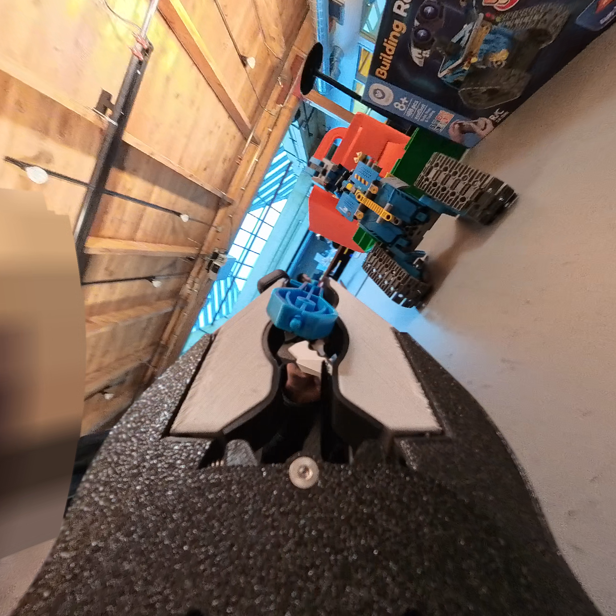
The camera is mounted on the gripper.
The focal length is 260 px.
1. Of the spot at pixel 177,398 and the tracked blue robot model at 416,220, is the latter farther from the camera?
yes
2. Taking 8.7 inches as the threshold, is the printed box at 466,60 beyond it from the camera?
yes
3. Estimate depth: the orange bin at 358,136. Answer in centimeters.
73.1 centimeters
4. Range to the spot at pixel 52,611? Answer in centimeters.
3.8 centimeters
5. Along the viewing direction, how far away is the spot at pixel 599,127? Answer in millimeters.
192 millimeters
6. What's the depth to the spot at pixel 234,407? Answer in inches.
2.7 inches
